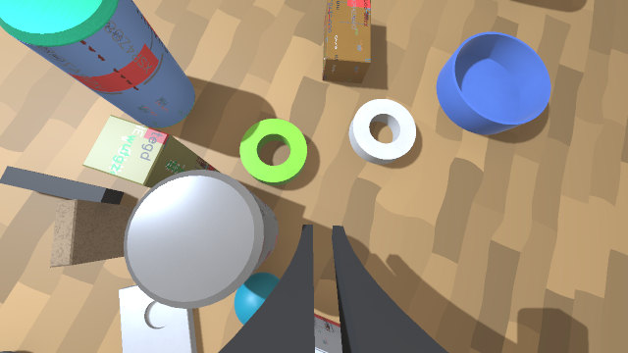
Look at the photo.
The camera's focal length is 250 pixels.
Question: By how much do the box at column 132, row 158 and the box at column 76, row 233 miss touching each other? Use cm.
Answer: 2

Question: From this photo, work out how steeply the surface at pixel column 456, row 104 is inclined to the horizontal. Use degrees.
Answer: 87

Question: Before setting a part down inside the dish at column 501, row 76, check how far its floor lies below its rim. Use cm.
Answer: 3

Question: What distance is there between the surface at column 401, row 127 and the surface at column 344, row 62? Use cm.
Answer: 9

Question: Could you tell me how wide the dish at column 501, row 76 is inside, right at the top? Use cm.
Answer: 10

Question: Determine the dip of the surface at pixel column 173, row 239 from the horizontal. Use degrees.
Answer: 0

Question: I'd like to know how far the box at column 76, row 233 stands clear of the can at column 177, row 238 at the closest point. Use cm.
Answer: 4

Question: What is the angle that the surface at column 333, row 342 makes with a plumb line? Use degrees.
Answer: 0

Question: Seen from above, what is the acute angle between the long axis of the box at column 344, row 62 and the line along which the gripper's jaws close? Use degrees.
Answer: 90

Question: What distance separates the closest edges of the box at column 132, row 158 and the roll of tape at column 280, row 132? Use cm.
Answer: 2

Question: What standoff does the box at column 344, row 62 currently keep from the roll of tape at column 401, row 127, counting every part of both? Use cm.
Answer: 3

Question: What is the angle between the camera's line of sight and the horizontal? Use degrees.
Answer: 78

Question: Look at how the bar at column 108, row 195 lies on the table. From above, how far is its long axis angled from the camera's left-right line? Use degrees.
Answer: 13

